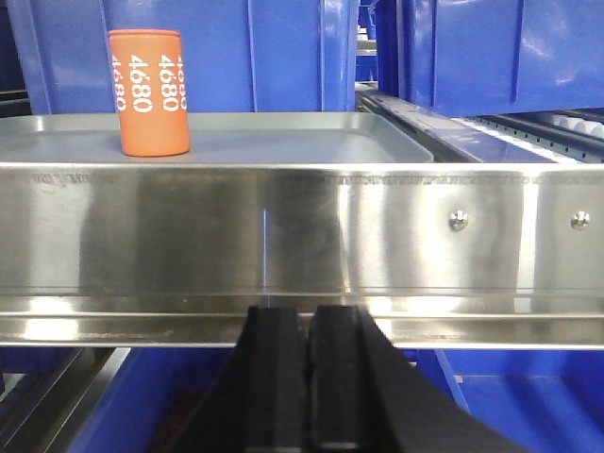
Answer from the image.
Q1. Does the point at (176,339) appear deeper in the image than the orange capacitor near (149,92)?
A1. nope

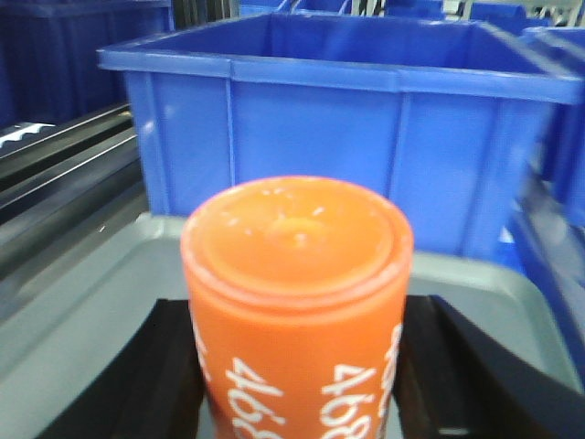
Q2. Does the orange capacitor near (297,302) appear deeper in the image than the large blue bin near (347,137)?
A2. nope

